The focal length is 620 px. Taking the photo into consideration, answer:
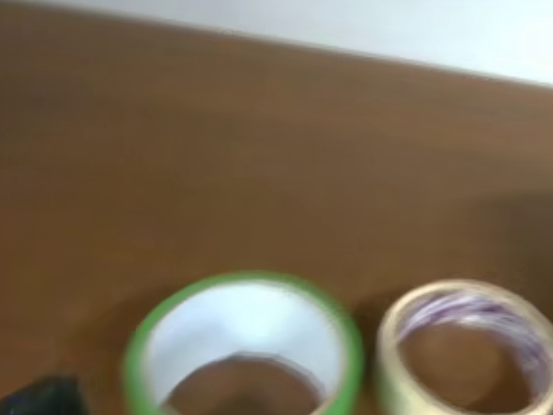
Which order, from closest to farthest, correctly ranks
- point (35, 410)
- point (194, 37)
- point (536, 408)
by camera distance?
point (35, 410)
point (536, 408)
point (194, 37)

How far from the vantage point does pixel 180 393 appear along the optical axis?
0.298m

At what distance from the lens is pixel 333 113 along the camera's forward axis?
20.27 inches

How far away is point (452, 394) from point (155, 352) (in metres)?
0.140

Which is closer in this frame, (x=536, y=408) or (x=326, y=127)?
(x=536, y=408)

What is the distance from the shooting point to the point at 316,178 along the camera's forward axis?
438 millimetres

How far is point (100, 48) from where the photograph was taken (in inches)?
22.82

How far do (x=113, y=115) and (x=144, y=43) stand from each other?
13.4 cm

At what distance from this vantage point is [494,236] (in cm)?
39.6

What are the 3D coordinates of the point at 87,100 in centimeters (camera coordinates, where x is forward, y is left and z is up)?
(50.7, 14.0, 8.2)

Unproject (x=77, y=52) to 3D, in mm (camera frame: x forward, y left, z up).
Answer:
(573, 167, 134)

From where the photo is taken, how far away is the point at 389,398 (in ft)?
0.939

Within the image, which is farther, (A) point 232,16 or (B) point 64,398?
(A) point 232,16

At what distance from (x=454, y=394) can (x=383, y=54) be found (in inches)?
15.83

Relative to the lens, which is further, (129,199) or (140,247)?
(129,199)

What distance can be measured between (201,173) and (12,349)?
0.541 feet

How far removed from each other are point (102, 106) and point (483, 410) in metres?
0.356

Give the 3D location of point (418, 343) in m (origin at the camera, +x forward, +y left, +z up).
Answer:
(0.322, -0.075, -0.072)

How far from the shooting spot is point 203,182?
0.430 meters

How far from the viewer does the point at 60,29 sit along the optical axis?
60.6cm

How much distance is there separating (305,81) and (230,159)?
14.2 centimetres

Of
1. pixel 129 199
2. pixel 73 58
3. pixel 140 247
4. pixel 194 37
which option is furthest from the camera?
pixel 194 37

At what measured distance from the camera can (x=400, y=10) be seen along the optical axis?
58.3 centimetres
